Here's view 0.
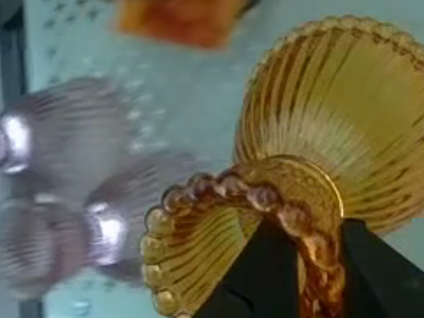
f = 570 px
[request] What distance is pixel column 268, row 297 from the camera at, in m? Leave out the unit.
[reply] 0.073
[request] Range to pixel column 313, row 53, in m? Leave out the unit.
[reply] 0.127
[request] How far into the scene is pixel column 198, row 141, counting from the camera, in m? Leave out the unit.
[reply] 0.304
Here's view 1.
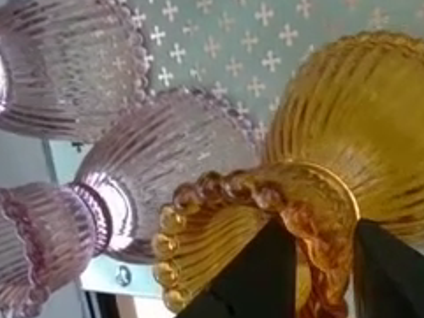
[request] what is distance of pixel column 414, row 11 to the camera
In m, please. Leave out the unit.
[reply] 0.182
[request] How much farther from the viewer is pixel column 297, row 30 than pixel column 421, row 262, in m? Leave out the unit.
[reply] 0.121
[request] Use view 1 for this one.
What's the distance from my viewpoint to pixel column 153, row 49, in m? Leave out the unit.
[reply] 0.236
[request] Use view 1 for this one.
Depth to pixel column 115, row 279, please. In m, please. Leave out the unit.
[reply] 0.279
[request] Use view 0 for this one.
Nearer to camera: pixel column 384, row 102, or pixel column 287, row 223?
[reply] pixel column 287, row 223
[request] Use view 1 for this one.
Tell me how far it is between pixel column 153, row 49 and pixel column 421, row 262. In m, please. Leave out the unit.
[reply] 0.173
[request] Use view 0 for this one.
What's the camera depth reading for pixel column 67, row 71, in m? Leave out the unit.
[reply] 0.339
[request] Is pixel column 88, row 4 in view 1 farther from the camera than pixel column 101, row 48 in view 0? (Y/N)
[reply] N
